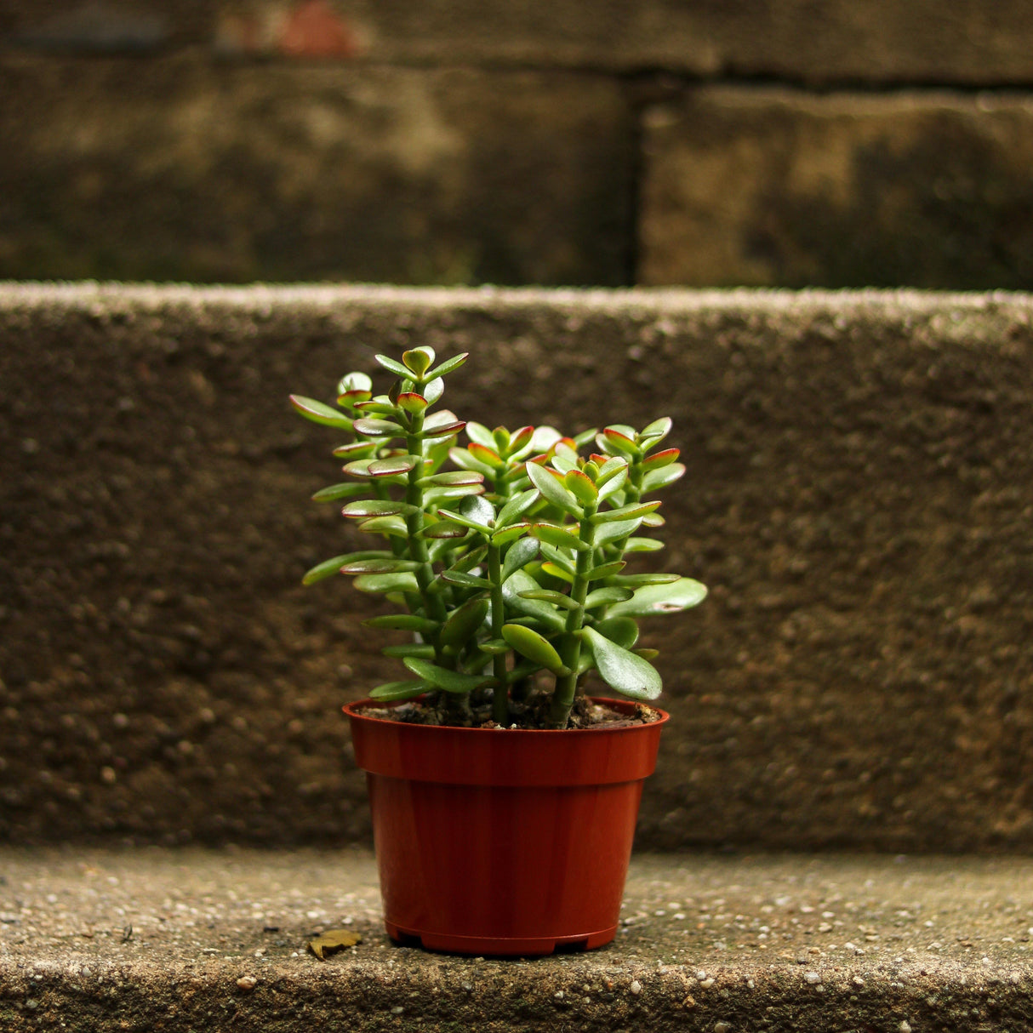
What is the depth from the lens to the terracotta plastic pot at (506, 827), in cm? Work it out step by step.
Edges: (347, 718), (668, 718)
Physical span across the line of sight ≈ 10.3 cm
Apparent span = 668 − 347 = 321 px
Focal length ≈ 3360 px
Depth = focal length × physical span ÷ apparent span = 3360 × 10.3 ÷ 321 = 107.8 cm
